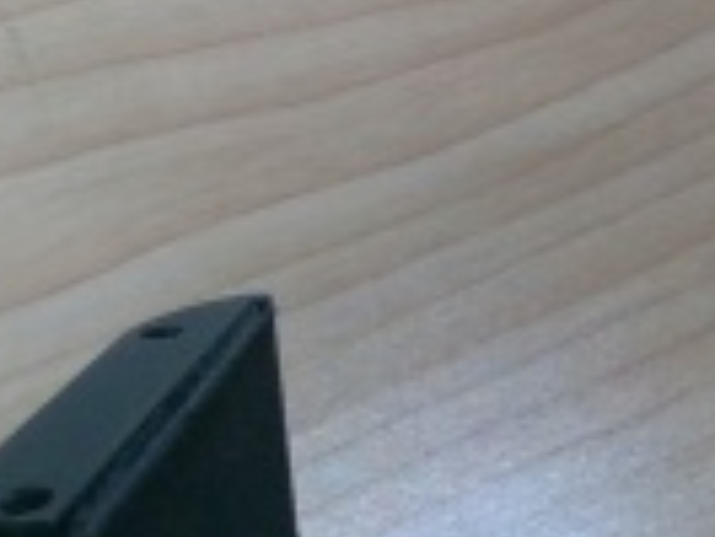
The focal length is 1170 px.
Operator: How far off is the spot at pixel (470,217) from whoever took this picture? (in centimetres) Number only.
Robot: 14.5
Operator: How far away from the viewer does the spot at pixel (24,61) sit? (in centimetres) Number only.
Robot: 16.2
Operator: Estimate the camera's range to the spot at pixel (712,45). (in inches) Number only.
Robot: 6.3
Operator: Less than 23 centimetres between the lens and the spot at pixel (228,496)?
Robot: Yes
